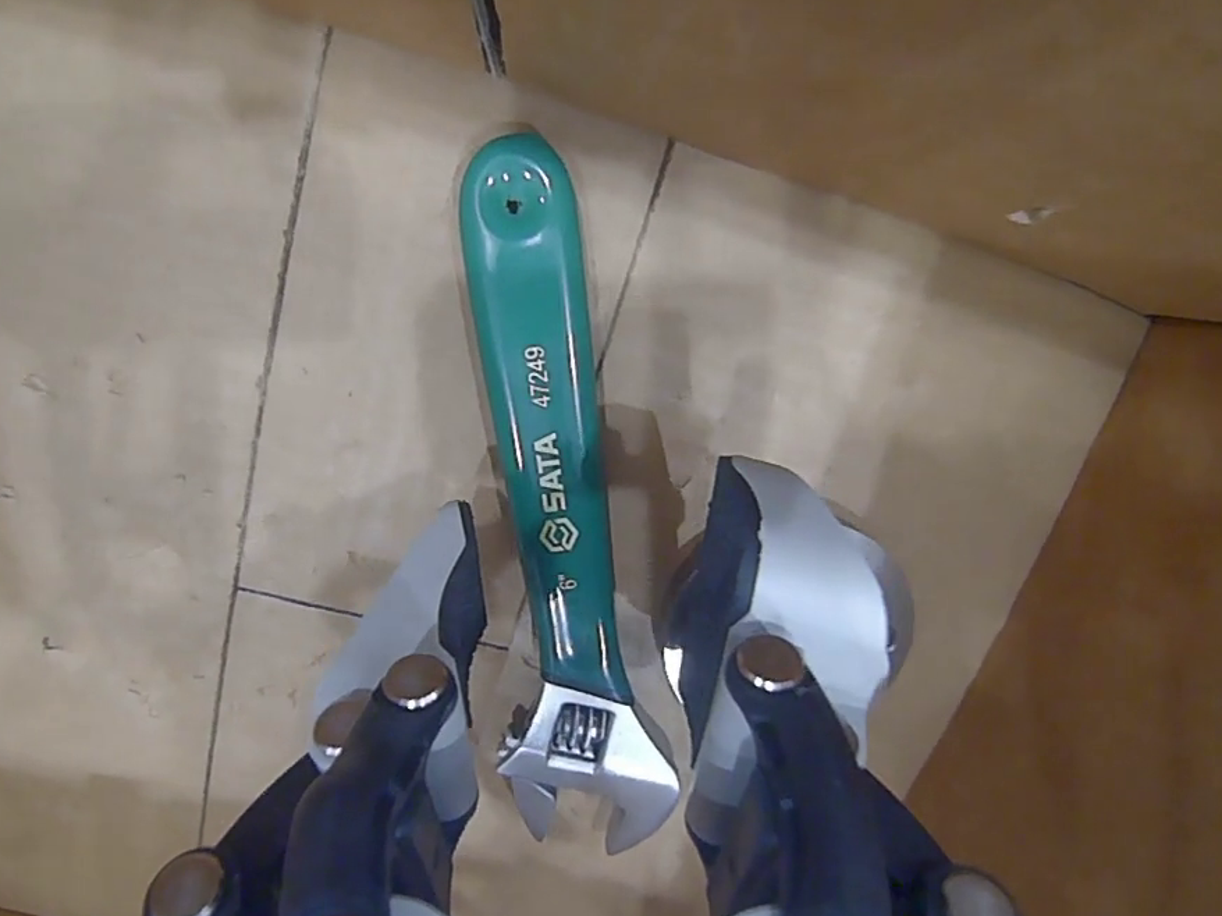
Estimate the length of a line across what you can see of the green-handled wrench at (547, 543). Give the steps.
Physical span ~ 13.5 cm
Edge pixels: (479, 150), (591, 790)
Span in pixels = sqrt((591 - 479)**2 + (790 - 150)**2) = 650 px
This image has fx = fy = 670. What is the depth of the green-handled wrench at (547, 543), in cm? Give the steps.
Depth = focal length * physical span / span in pixels = 670 * 13.5 / 650 = 13.9 cm
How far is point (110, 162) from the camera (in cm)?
11.4
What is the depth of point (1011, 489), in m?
0.144
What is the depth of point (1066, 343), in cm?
13.4
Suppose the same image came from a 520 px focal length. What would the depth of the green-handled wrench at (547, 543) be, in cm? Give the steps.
Depth = focal length * physical span / span in pixels = 520 * 13.5 / 650 = 10.8 cm
